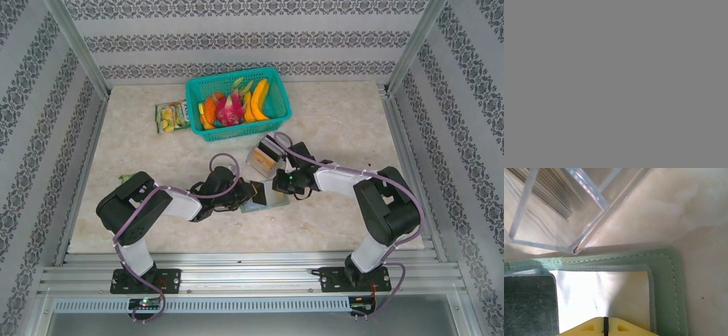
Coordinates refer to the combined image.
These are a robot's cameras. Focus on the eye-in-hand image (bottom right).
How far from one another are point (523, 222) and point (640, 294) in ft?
0.27

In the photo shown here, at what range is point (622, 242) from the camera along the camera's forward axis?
9.3 centimetres

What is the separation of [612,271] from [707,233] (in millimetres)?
43

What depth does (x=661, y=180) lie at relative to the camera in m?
0.08

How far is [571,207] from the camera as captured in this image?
101 millimetres

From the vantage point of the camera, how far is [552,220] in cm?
10.8

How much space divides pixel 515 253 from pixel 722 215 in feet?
0.38

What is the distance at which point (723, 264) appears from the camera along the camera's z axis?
0.252 ft

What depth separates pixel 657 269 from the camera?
8.6cm

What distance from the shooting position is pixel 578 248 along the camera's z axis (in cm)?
10.4

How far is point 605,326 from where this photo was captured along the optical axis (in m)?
0.08

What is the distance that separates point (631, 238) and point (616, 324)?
37 mm

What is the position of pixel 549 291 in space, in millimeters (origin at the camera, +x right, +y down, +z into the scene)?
(-36, 21, 109)

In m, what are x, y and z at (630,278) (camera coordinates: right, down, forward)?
(0.006, 0.012, 0.091)

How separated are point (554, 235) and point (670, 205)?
6.3cm

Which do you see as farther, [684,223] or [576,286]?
[576,286]

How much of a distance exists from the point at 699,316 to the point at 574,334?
5.1cm

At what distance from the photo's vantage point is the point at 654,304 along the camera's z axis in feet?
0.29

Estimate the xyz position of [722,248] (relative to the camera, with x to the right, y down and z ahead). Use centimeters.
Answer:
(3.9, -0.1, 7.6)

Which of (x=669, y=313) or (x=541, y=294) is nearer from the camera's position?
(x=669, y=313)

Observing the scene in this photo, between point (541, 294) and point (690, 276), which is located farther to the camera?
point (541, 294)
